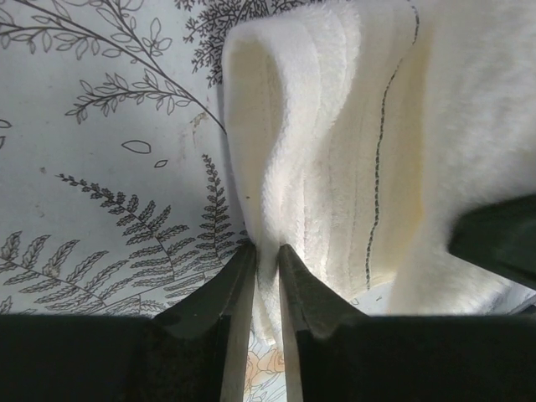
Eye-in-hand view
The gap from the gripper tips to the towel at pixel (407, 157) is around 7.7 centimetres.
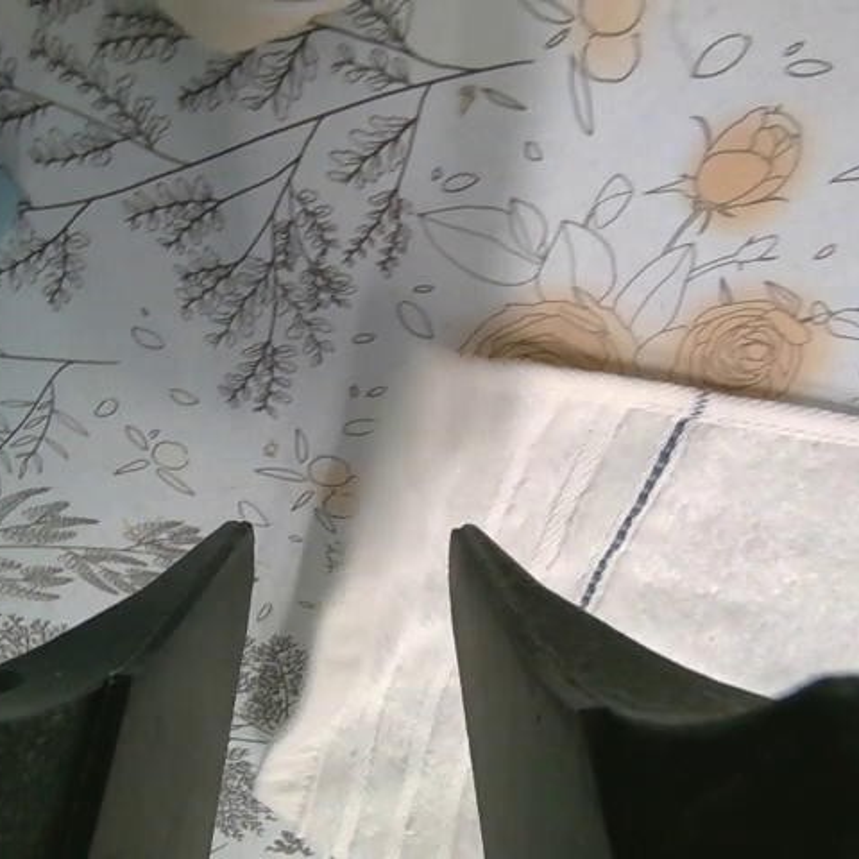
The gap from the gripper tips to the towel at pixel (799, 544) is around 11.3 centimetres.
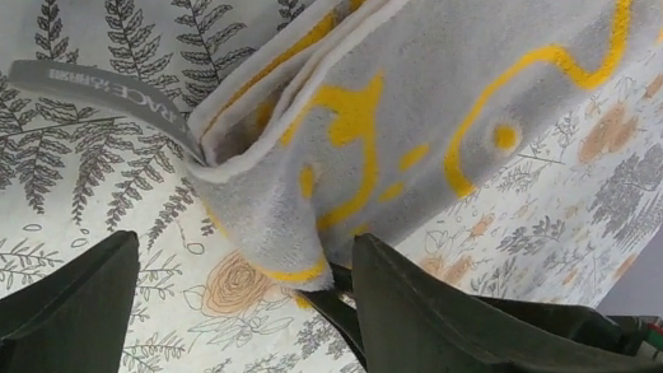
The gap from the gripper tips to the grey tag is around 5.9 centimetres.
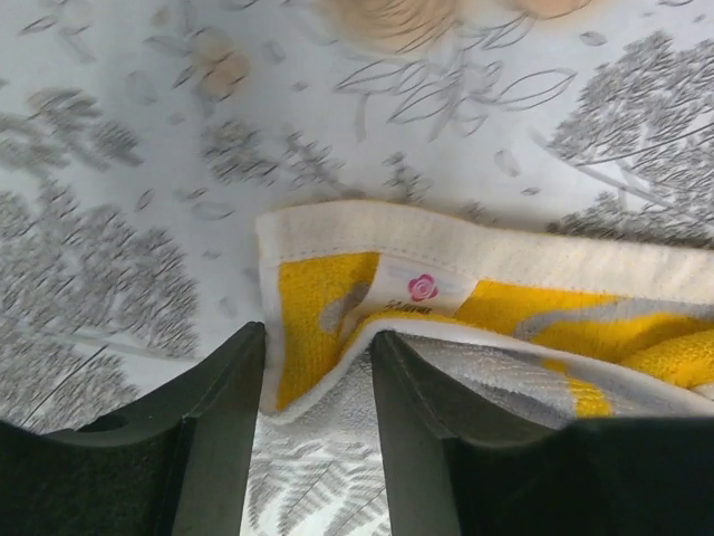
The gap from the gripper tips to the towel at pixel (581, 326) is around 8.3 centimetres.
